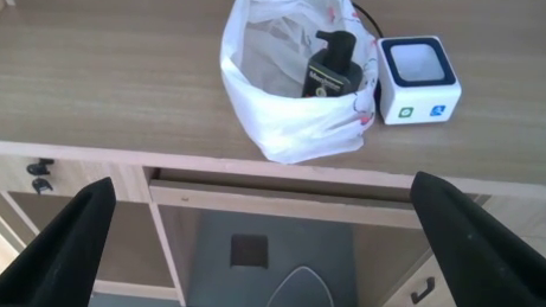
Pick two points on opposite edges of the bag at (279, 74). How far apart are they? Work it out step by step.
Physical size ≈ 18.7 cm
Endpoints: (222, 74), (377, 74)
Apparent size = 377 − 222 = 155 px
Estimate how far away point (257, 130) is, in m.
0.446
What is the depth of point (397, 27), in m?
0.669
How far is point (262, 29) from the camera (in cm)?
63.8
